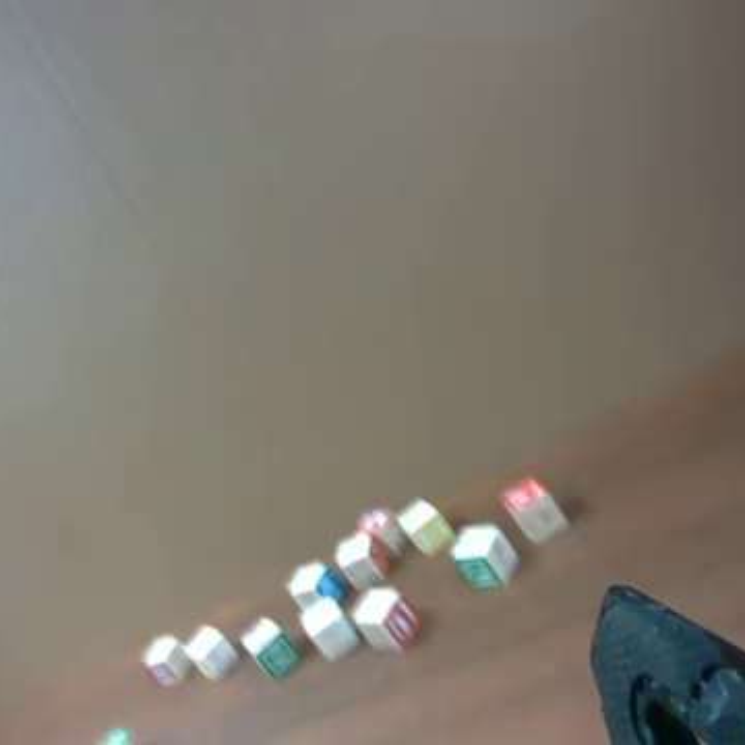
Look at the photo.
The TCP, moving up or down in the tool frame to center on the red-faced cube @ <388, 623>, needs to go 29.0 centimetres down.
Measured left/right from the fingertips, the red-faced cube @ <388, 623> sits 7.3 centimetres to the right.
Along the tool axis, the red-faced cube @ <388, 623> sits beyond the tool tip by 28.8 centimetres.
